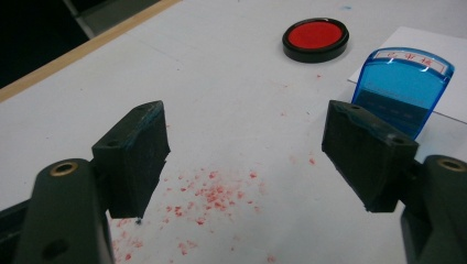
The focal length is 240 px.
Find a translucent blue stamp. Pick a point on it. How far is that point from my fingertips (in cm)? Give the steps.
Where the fingertips would meet: pixel (244, 121), depth: about 10.8 cm
Translucent blue stamp: pixel (405, 75), depth: about 14.7 cm
Ahead = object depth - fingertip depth = 14.7 - 10.8 = 3.9 cm
Right of the fingertips: about 10.2 cm
Down from the fingertips: about -3.1 cm
Straight-line distance = sqrt(ahead^2 + right^2 + down^2) = sqrt(3.9^2 + 10.2^2 + (-3.1)^2) = 11.4 cm
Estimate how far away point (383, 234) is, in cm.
14.1
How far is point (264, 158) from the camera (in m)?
0.190
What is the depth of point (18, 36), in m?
1.234
